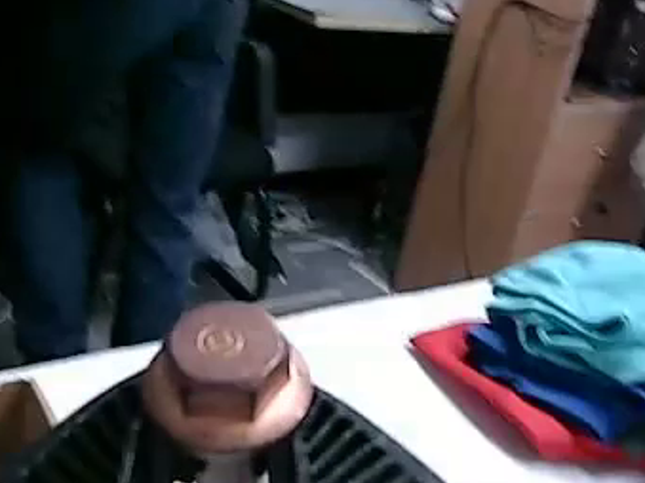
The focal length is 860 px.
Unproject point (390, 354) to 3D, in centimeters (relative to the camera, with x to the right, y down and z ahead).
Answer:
(4.7, 7.8, 59.4)

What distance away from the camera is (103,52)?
116.7cm

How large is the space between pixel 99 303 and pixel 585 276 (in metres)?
1.59

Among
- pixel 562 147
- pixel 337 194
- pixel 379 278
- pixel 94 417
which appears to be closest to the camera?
pixel 94 417

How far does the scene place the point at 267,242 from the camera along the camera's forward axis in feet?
6.94

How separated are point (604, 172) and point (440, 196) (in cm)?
39.9

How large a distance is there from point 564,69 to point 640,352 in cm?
150.6

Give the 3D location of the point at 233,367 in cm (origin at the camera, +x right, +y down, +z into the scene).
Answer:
(-1.2, 1.7, 11.8)

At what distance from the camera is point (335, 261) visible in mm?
2483

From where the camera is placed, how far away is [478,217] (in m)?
2.16

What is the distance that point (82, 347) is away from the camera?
1523mm

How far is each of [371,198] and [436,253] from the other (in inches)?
26.71

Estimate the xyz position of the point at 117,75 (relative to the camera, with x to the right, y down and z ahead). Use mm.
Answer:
(-294, -239, 1214)

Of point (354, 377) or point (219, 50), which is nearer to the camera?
point (354, 377)

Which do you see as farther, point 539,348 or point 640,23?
point 640,23

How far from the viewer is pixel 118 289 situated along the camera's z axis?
147.5 centimetres

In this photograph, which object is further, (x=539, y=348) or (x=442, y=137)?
(x=442, y=137)

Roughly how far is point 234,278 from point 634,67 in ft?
3.70

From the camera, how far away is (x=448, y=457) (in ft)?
1.65

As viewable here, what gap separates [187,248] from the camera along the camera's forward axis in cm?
143.8

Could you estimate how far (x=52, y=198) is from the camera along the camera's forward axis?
53.53 inches

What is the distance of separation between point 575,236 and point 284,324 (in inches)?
69.27

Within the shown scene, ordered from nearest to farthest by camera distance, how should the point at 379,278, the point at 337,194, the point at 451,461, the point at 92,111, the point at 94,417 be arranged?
the point at 94,417, the point at 451,461, the point at 92,111, the point at 379,278, the point at 337,194
